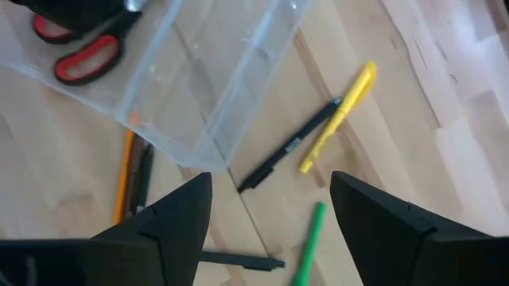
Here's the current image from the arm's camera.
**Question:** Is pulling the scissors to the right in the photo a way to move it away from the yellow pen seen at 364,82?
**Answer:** no

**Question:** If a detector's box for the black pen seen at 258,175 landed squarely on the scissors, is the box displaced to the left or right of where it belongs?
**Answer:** left

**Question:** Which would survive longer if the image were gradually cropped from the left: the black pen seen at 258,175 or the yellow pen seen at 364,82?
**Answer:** the yellow pen

